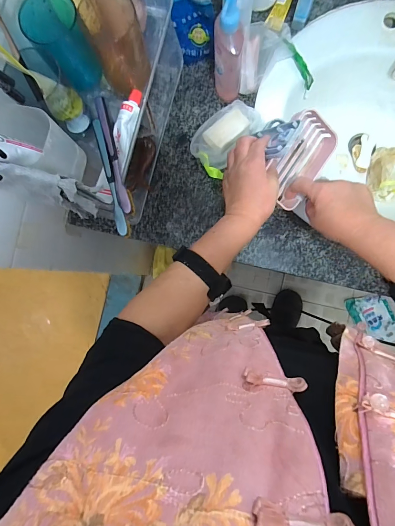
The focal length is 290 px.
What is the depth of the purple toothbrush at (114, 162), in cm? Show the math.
Edge pixels: (99, 96), (127, 214)
Physical size across the line of sight ≈ 16.6 cm
Size in pixels = √((127 - 99)² + (214 - 96)²) = 121 px
Depth = focal length · physical size / size in pixels = 290 · 16.6 / 121 = 39.8 cm
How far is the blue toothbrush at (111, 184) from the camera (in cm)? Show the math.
Edge pixels: (95, 119), (123, 236)
Physical size across the line of sight ≈ 16.5 cm
Size in pixels = √((123 - 95)² + (236 - 119)²) = 120 px
Depth = focal length · physical size / size in pixels = 290 · 16.5 / 120 = 39.9 cm
